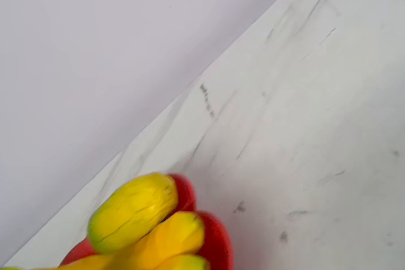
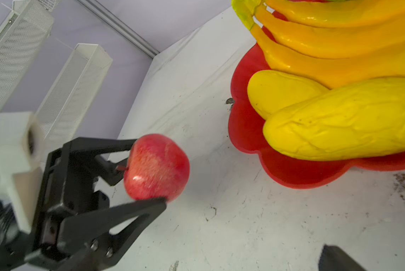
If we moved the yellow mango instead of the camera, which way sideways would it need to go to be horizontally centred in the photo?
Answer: left
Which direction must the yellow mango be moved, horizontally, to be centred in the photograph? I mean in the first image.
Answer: right
